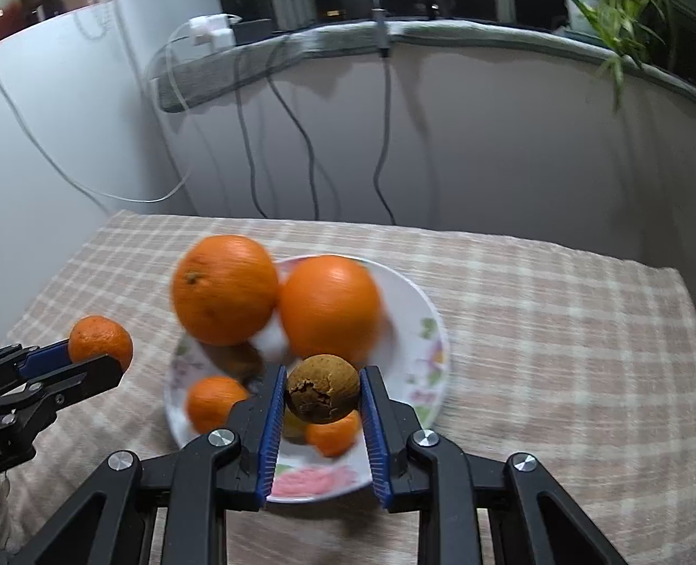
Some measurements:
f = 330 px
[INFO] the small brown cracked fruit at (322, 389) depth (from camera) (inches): 4.2
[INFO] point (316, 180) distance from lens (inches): 20.8
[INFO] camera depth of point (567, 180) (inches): 15.0
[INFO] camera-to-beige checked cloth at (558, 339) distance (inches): 8.2
